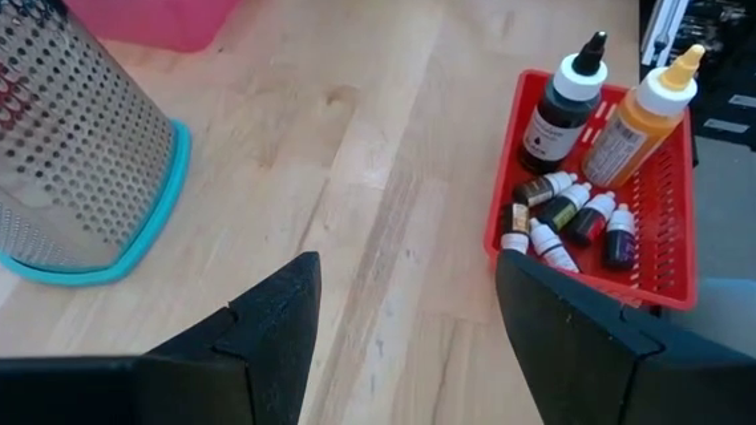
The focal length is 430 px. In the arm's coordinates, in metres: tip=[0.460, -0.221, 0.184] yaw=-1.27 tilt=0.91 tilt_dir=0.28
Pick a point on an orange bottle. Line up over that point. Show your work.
Orange bottle: pixel (641, 120)
Spot straight below the gripper: (378, 379)
Error right in the picture ≈ 0.159 m
Error up in the picture ≈ 0.131 m
Picture right, in the arm's axes = (cos(yaw), sin(yaw)) = (cos(-1.27), sin(-1.27)) = (0.296, -0.955)
Picture up, in the arm's axes = (-sin(yaw), cos(yaw)) = (0.955, 0.296)
Move = error right · picture right + error up · picture up = 0.159 · (0.296, -0.955) + 0.131 · (0.955, 0.296) = (0.172, -0.113) m
New position = tip + move = (0.460, -0.221) + (0.172, -0.113) = (0.632, -0.334) m
Length of the move = √(0.172² + (-0.113)²) = 0.206 m
Lined up to begin with (within 0.02 m)? 0.206 ≥ 0.02, so no
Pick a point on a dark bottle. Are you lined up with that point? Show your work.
Dark bottle: pixel (560, 109)
Spot straight below the gripper: (378, 379)
Error right in the picture ≈ 0.113 m
Error up in the picture ≈ 0.143 m
Picture right, in the arm's axes = (cos(yaw), sin(yaw)) = (cos(-1.27), sin(-1.27)) = (0.296, -0.955)
Picture up, in the arm's axes = (-sin(yaw), cos(yaw)) = (0.955, 0.296)
Move = error right · picture right + error up · picture up = 0.113 · (0.296, -0.955) + 0.143 · (0.955, 0.296) = (0.170, -0.066) m
New position = tip + move = (0.460, -0.221) + (0.170, -0.066) = (0.630, -0.287) m
Length of the move = √(0.170² + (-0.066)²) = 0.182 m
Lined up (within 0.02 m)? 0.182 ≥ 0.02, so no
